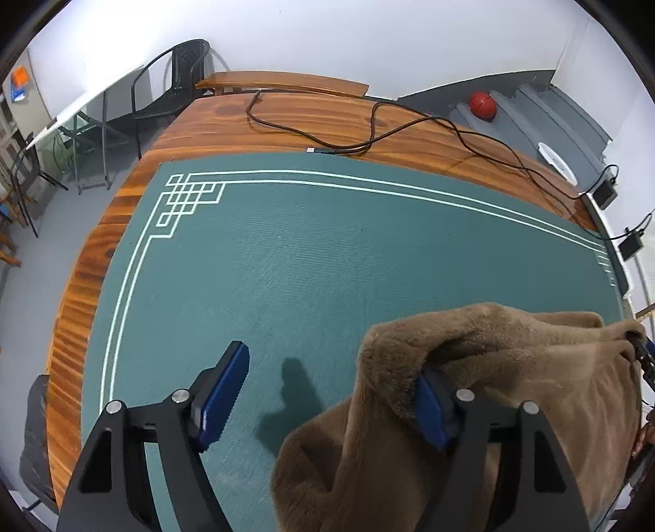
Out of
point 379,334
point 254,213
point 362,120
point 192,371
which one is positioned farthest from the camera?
point 362,120

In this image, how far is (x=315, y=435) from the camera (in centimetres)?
12.7

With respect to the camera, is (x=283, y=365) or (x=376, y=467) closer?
(x=376, y=467)

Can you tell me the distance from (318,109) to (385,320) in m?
0.31

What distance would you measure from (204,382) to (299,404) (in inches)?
3.15

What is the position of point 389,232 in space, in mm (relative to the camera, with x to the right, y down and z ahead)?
(56, -41, 206)

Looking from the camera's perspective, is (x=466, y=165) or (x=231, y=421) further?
(x=466, y=165)

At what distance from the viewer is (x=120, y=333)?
154 mm

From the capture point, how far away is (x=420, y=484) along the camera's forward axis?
0.338ft

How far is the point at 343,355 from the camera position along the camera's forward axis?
0.16 m

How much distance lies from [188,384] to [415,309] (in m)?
0.17

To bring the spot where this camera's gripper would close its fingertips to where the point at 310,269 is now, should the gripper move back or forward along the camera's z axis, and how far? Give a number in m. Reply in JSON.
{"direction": "forward", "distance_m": 0.056}

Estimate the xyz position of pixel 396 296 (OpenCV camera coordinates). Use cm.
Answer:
(5.4, 1.2, 18.0)

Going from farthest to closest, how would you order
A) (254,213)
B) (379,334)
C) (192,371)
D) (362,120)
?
1. (362,120)
2. (254,213)
3. (192,371)
4. (379,334)

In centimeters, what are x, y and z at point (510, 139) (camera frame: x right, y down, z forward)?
(111.2, -83.7, 101.2)

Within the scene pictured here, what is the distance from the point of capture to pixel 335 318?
171mm

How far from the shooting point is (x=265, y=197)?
0.22 meters

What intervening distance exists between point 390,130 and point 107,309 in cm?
38.5

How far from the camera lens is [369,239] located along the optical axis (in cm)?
20.1

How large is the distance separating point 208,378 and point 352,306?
0.369 feet

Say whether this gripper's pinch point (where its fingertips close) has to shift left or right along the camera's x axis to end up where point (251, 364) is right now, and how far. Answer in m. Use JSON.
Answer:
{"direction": "left", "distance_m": 0.047}

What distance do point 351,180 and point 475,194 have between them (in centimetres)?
14.7

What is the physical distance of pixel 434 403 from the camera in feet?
0.25

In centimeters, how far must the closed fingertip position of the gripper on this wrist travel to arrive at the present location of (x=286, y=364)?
3.9

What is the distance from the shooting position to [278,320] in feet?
0.55

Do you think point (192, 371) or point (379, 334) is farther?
point (192, 371)

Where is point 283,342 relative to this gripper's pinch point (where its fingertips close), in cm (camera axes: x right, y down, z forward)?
(-2.6, 0.6, 3.1)
